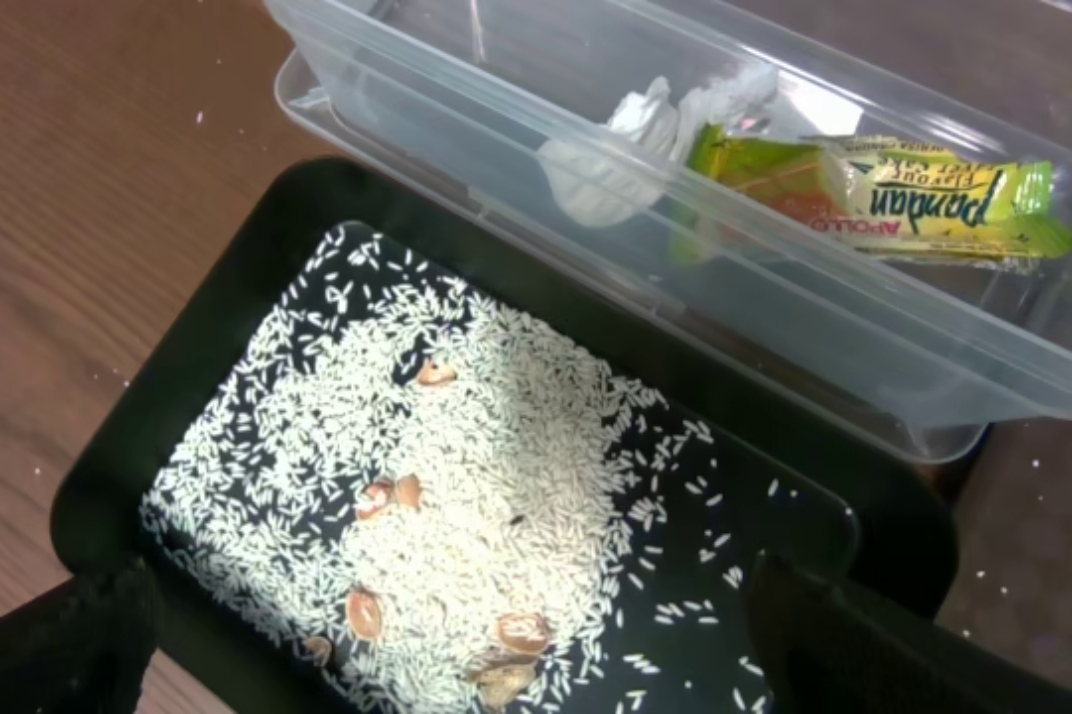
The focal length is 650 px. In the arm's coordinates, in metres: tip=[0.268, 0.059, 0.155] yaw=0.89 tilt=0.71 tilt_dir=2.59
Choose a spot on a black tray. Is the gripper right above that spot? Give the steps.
Black tray: pixel (898, 556)
Spot straight below the gripper: (488, 546)
Offset right in the picture ≈ 0.143 m
Offset up in the picture ≈ -0.002 m
Picture right, in the arm's axes = (cos(yaw), sin(yaw)) = (cos(0.89), sin(0.89)) = (0.629, 0.777)
Picture up, in the arm's axes = (-sin(yaw), cos(yaw)) = (-0.777, 0.629)
Move = offset right * picture right + offset up * picture up = 0.143 * (0.629, 0.777) + (-0.002) * (-0.777, 0.629) = (0.092, 0.110) m
Goal = tip + move = (0.268, 0.059) + (0.092, 0.110) = (0.360, 0.169) m
Distance to move = sqrt(0.092^2 + 0.110^2) = 0.143 m
Lined up (within 0.02 m)? 0.143 >= 0.02, so no
